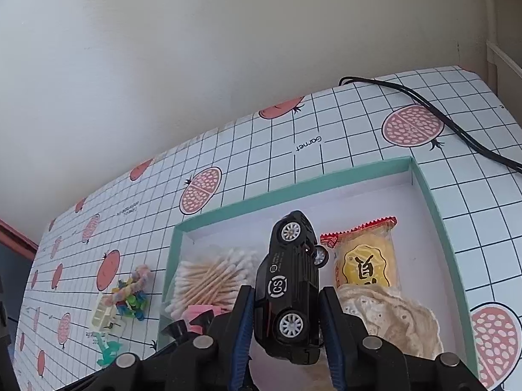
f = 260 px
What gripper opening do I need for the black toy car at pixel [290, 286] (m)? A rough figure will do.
0.03

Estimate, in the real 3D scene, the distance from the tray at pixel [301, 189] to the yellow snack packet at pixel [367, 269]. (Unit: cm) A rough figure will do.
9

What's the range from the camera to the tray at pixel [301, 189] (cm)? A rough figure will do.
22

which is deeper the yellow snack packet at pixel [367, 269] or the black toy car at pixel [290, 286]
yellow snack packet

